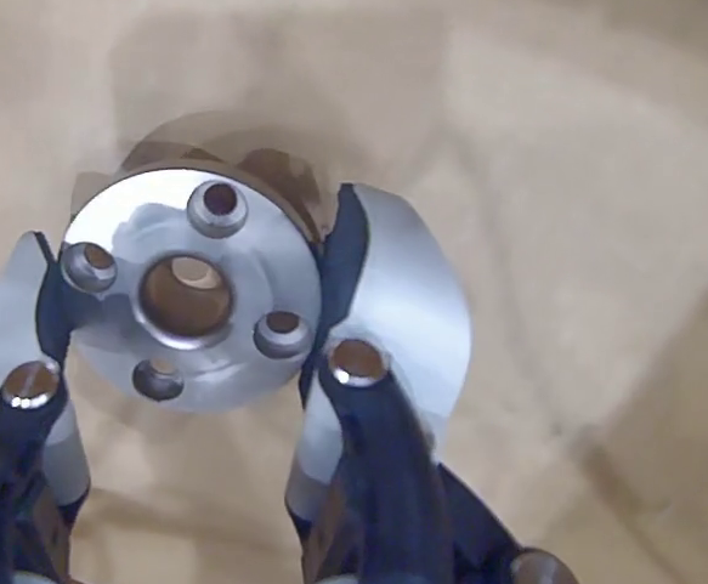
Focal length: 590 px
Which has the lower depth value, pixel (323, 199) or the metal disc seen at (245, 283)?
The metal disc seen at (245, 283)
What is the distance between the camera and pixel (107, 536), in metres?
0.172 m
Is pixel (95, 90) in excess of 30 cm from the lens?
No
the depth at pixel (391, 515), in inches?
2.8 in
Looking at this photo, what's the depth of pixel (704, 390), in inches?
6.2 in
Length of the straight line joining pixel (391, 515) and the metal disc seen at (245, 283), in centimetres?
4.9 cm
